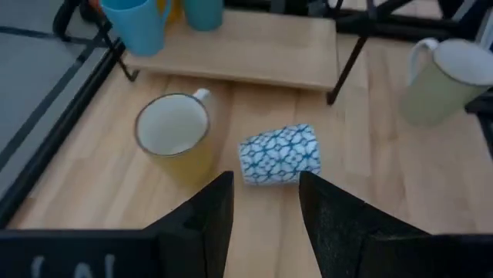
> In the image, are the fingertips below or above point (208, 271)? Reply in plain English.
The fingertips appear above point (208, 271) in the image.
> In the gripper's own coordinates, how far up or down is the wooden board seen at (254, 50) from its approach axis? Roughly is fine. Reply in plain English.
The gripper's vertical error to the wooden board seen at (254, 50), expressed in its own frame, is 6 cm up.
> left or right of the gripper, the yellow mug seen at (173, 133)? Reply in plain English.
Confirmed: left.
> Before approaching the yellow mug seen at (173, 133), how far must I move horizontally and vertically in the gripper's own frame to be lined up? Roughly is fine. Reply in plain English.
To center the yellow mug seen at (173, 133) on the tool axis, the gripper moves 11 cm to the left and 4 cm down.
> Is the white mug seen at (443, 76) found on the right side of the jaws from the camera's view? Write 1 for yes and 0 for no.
1
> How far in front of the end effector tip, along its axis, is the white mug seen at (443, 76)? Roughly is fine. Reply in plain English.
28 cm ahead.
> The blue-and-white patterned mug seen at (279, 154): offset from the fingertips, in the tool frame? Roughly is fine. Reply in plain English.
It's 3 cm to the right, 7 cm down and 21 cm forward in the gripper's frame.
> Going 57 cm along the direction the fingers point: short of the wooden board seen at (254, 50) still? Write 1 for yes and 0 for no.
0
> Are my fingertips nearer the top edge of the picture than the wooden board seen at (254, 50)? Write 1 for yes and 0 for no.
0.
